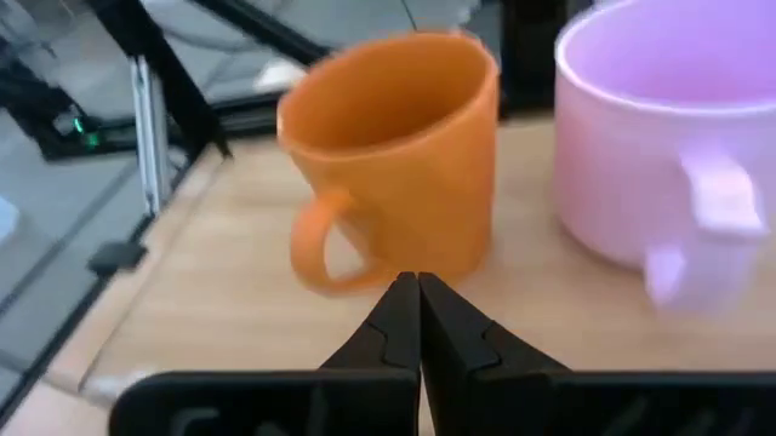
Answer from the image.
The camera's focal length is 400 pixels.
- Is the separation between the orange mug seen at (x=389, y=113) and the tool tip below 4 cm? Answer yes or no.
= no
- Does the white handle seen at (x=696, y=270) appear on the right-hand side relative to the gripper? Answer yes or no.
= yes
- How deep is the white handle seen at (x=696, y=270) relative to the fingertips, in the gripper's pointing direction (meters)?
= 0.021
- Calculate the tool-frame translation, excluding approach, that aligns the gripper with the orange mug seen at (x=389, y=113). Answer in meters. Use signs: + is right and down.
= -0.008, -0.039
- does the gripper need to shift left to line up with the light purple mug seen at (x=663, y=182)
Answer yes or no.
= no
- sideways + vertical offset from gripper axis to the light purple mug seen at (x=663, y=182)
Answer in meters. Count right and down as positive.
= 0.084, -0.022
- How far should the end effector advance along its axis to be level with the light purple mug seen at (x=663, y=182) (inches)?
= 1.3
